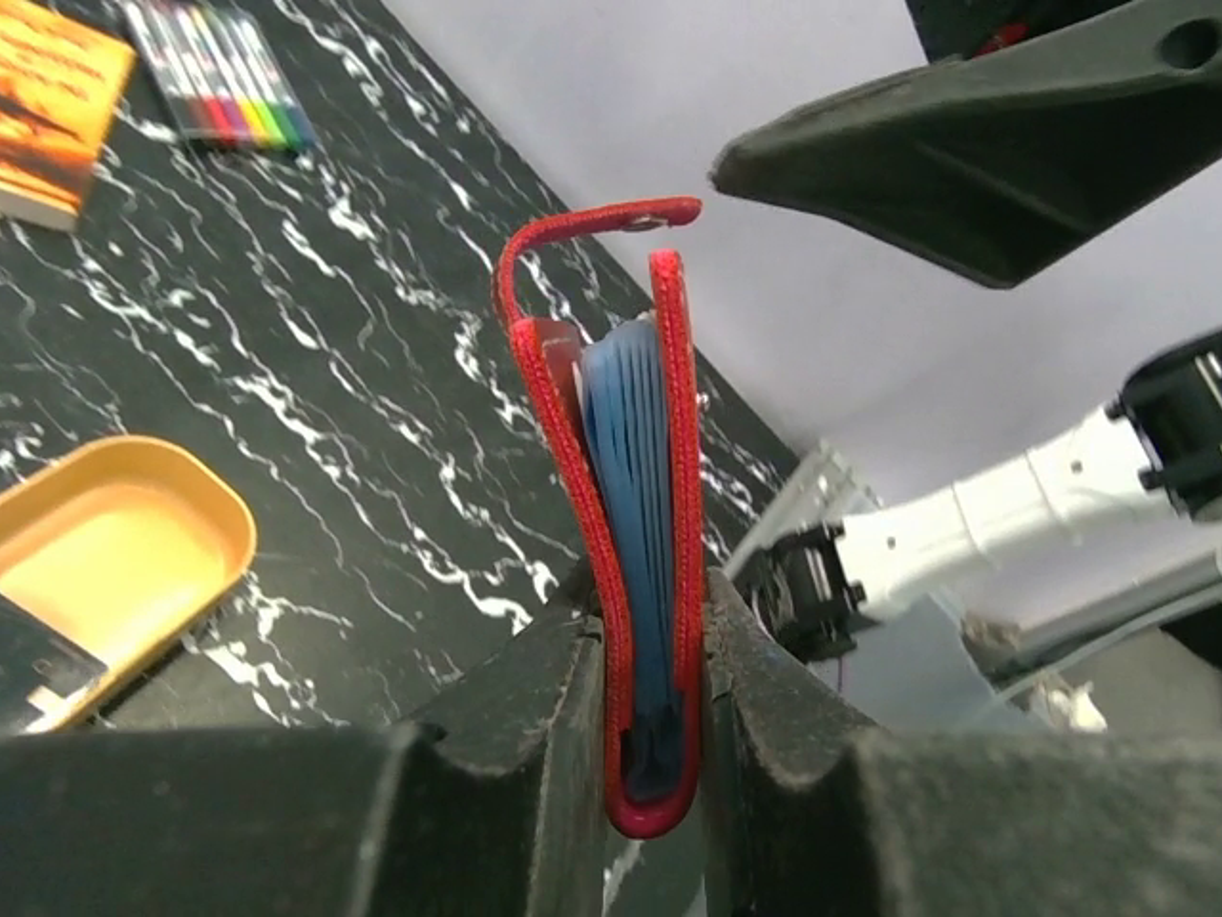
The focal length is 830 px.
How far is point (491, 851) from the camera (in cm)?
4.8
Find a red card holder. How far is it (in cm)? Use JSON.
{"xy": [543, 339], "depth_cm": 11.0}
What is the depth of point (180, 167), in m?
0.590
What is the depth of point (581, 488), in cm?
10.9
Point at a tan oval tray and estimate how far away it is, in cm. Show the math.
Pixel: (111, 543)
Endpoints: (19, 484), (131, 679)
Apparent size = sqrt((131 - 19)**2 + (679 - 484)**2) = 225 px
True size ~ 11.3 cm
Depth = focal length * true size / apparent size = 830 * 11.3 / 225 = 41.7 cm
